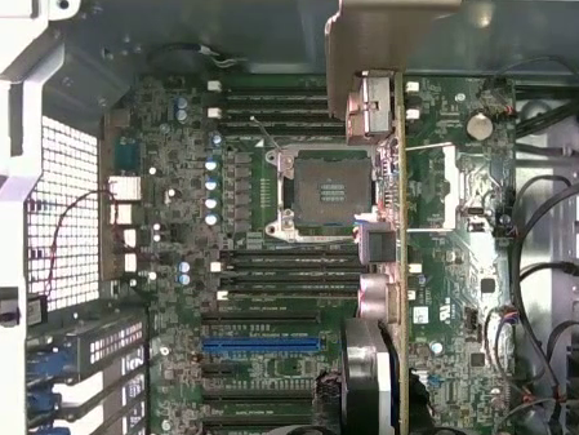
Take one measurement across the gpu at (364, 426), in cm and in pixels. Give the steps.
Real size ≈ 1.2 cm
Edges: (342, 426), (392, 426)
Apparent size = 392 − 342 = 50 px
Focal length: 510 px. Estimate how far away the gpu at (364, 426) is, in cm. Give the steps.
Depth = focal length × real size ÷ apparent size = 510 × 1.2 ÷ 50 = 12.2 cm
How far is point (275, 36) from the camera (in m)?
0.311
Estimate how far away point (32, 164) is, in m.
0.252
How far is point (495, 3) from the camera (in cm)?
25.2
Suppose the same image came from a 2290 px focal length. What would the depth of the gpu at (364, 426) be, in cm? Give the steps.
Depth = focal length × real size ÷ apparent size = 2290 × 1.2 ÷ 50 = 55.0 cm
